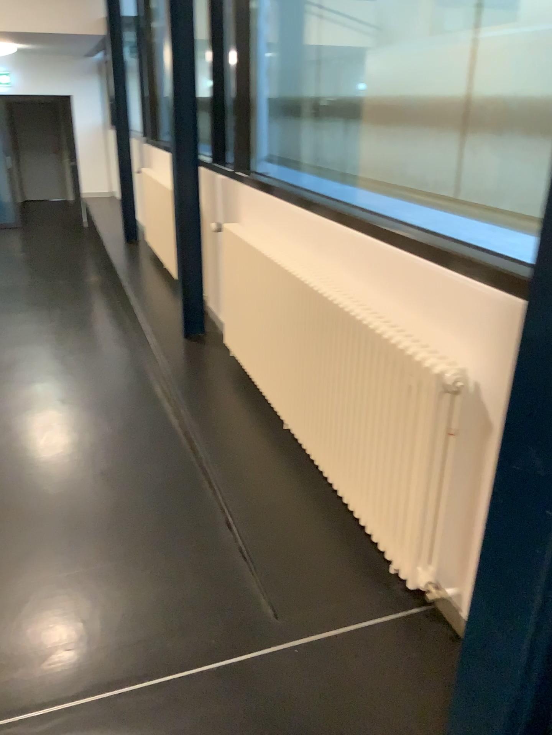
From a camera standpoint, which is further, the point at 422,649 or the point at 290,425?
the point at 290,425

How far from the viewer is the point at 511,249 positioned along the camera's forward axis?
5.61 feet

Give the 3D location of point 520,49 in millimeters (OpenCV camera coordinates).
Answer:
(677, -858, 1683)

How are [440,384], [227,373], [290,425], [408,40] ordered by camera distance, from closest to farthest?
[440,384], [408,40], [290,425], [227,373]

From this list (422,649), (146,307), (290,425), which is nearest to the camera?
(422,649)

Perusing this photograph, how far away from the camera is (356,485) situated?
2.17 metres

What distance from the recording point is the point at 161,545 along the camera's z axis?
89.4 inches

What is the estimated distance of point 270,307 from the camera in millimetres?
2875

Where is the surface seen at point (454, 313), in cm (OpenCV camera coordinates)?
(50, -13, 171)

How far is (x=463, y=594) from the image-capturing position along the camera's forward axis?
6.13 ft

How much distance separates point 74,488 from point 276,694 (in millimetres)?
1387

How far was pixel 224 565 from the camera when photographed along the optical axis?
2.14 m

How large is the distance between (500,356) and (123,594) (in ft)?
4.62

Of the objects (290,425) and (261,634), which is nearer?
(261,634)

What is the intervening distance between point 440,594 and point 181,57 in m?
3.25

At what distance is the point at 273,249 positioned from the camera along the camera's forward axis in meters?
2.87

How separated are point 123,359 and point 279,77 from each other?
210 centimetres

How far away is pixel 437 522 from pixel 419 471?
17 cm

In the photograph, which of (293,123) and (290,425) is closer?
(290,425)

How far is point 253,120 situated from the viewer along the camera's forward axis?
390cm

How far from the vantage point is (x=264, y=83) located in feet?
12.2

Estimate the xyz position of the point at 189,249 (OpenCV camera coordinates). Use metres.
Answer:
(-0.56, -0.72, 3.99)

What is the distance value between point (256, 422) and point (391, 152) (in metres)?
1.43
